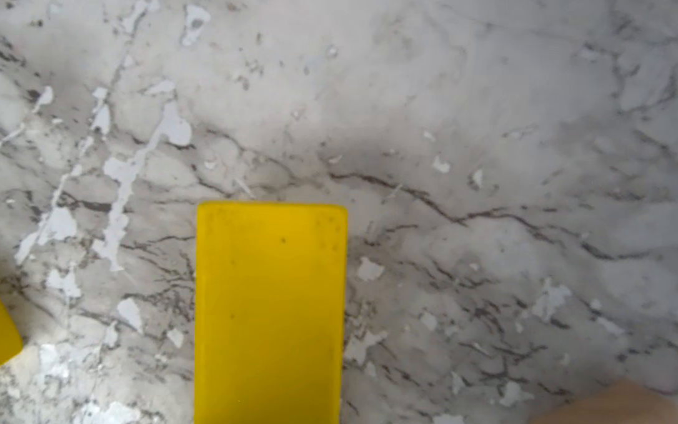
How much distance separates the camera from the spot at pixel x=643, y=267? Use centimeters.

Roughly 13.0 cm.

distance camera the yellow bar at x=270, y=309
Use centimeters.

Roughly 7.9 cm.

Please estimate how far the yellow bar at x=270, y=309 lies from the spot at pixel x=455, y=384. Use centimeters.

Roughly 6.7 cm.

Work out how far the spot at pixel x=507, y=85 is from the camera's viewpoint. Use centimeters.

Roughly 12.1 cm.

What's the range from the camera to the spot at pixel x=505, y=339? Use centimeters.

Roughly 12.4 cm.

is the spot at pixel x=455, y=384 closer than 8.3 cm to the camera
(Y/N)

N.

